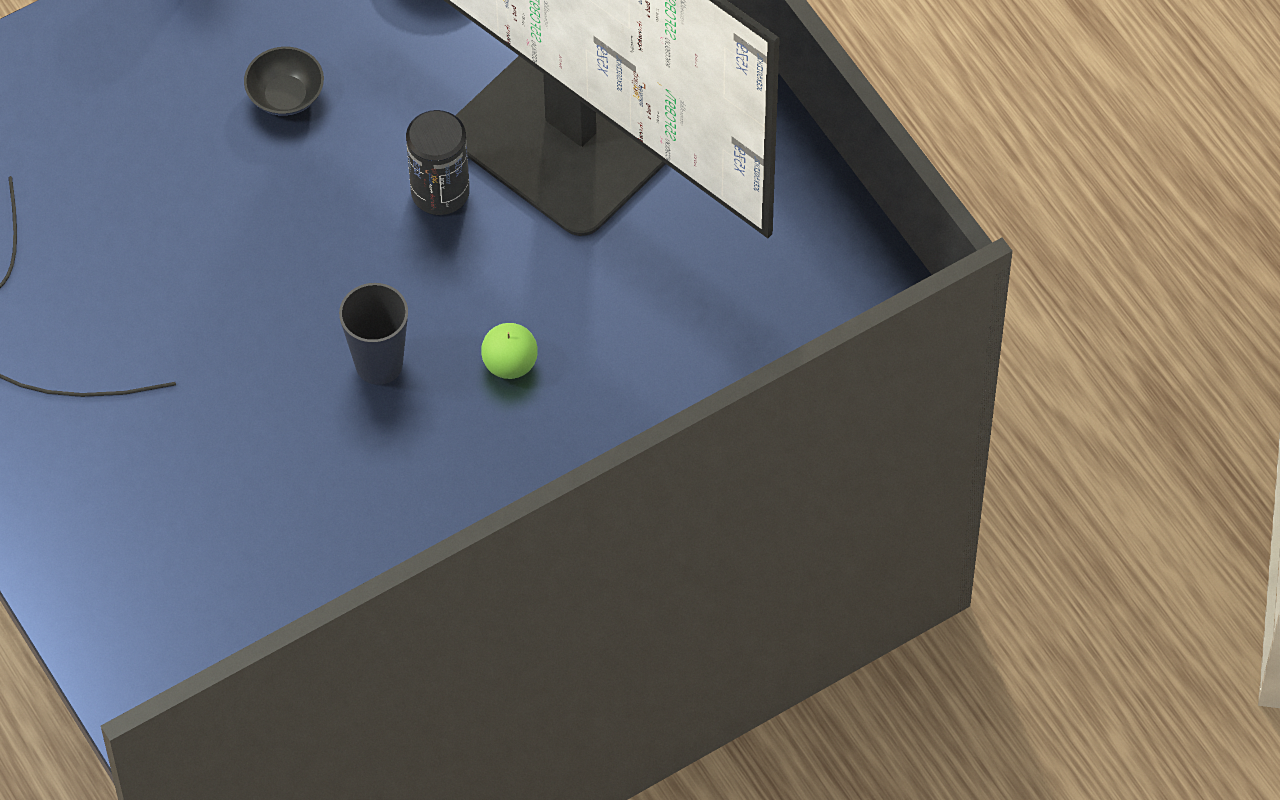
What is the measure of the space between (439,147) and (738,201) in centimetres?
34.2

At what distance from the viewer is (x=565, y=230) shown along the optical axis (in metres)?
5.338

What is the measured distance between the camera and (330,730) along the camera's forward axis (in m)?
5.094

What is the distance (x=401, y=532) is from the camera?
5153 millimetres

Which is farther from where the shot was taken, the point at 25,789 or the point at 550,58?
the point at 25,789

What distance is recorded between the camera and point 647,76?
201.37 inches

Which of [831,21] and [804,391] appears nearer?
[804,391]

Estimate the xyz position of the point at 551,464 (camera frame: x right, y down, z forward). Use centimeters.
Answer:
(-9.6, 7.0, 519.3)

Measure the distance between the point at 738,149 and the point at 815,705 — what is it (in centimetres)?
93.5

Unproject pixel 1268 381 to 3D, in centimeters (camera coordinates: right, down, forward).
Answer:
(78.6, -2.3, 598.1)

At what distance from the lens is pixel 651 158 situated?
5.375 metres

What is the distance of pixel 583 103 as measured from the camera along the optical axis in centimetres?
531.1

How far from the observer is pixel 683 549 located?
5234 mm

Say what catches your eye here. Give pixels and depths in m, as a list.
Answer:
- bowl (283, 80): 5.437 m
- monitor (626, 104): 5.199 m

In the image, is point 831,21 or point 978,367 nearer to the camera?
point 978,367

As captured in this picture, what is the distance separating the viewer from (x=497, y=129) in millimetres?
5396

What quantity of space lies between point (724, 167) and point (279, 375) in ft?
1.794

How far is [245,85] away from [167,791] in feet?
2.853
